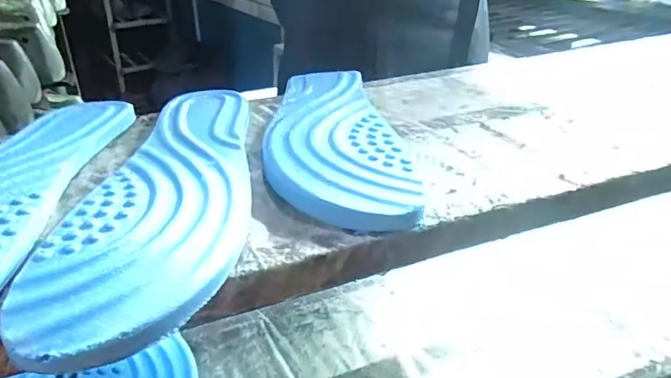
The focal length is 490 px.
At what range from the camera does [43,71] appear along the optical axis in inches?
23.39

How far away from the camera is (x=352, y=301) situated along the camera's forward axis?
48.1 centimetres

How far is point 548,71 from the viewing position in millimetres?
435

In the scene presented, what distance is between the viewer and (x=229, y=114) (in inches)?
12.60

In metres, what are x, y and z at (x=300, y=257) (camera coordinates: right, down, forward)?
(-0.015, 0.029, 0.207)

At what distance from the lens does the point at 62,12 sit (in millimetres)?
1035

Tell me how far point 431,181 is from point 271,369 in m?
0.241

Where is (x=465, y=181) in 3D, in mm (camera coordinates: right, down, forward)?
(67, -4, 265)

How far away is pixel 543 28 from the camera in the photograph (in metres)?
1.579

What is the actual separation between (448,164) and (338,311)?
239 millimetres

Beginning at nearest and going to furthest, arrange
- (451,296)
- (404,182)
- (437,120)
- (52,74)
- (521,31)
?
(404,182)
(437,120)
(451,296)
(52,74)
(521,31)

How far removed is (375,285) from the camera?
502 mm

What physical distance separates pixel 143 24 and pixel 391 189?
2.512 meters

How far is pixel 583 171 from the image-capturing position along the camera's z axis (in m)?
0.274

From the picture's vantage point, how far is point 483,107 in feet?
1.170

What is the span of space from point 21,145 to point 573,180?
0.988 feet

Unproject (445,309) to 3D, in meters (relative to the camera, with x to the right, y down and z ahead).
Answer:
(0.105, 0.116, 0.492)

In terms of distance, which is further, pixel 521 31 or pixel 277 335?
pixel 521 31

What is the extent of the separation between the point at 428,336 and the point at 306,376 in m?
0.119

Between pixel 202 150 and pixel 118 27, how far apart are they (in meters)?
2.454

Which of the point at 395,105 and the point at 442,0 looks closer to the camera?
the point at 395,105

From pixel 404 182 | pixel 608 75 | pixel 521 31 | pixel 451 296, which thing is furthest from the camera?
pixel 521 31

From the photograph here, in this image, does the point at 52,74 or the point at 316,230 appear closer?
the point at 316,230
